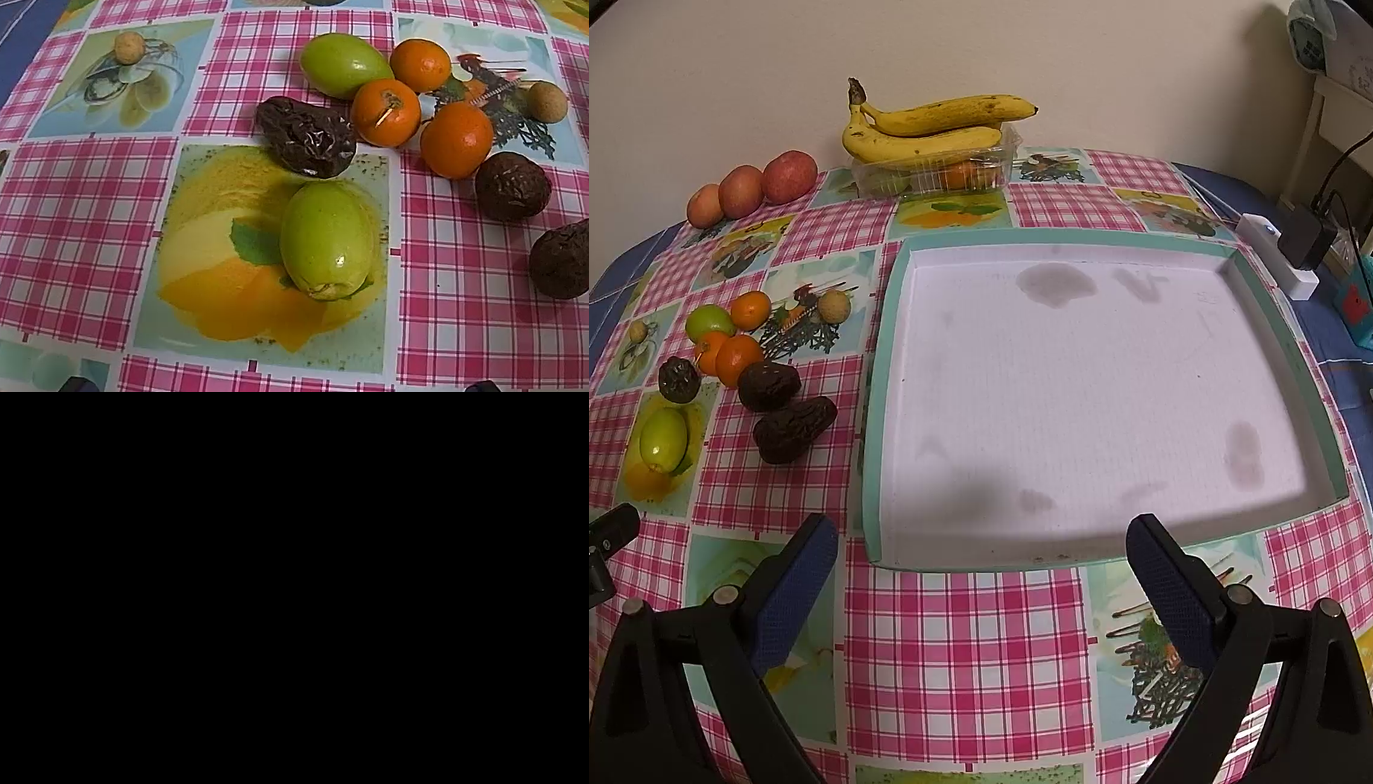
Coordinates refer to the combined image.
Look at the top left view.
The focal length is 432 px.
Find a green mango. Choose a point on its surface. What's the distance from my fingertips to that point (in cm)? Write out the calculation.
Where the fingertips would meet: at (276, 366), depth ≈ 13.1 cm
Green mango: at (328, 239), depth ≈ 16.7 cm
Ahead = object depth - fingertip depth = 16.7 - 13.1 = 3.6 cm
Right of the fingertips ≈ 2.0 cm
Down from the fingertips ≈ -4.0 cm
Straight-line distance = sqrt(ahead^2 + right^2 + down^2) = sqrt(3.6^2 + 2.0^2 + (-4.0)^2) = 5.7 cm
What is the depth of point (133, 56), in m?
0.264
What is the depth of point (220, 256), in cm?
20.4
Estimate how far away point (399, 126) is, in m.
0.197
